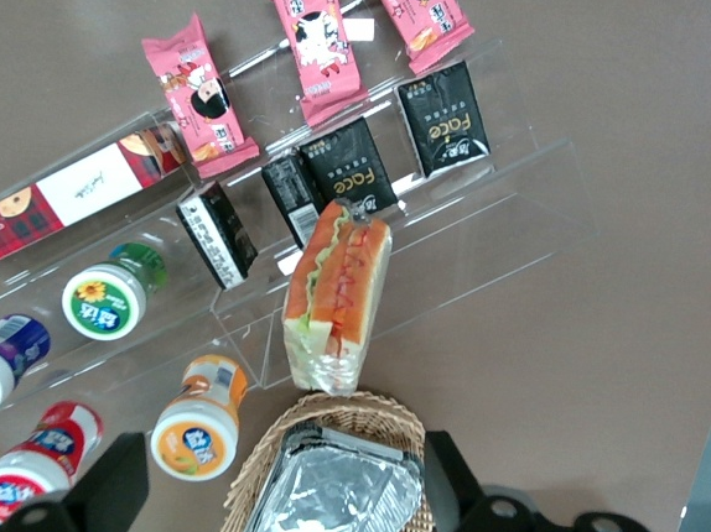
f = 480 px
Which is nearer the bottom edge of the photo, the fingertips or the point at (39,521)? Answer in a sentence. The point at (39,521) is nearer the bottom of the photo than the fingertips.
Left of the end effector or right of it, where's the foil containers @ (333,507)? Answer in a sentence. The lateral correction needed for the foil containers @ (333,507) is to the right.
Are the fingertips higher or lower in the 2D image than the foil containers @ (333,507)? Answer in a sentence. In the 2D image, the fingertips appear higher than the foil containers @ (333,507).
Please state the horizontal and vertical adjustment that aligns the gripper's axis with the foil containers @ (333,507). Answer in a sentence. The sideways and vertical offset from the gripper's axis to the foil containers @ (333,507) is 23 millimeters to the right and 260 millimeters down.
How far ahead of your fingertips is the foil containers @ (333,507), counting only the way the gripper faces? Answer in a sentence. Counting only the direction the gripper points, the foil containers @ (333,507) is ahead of the jaw tips by 352 millimeters.
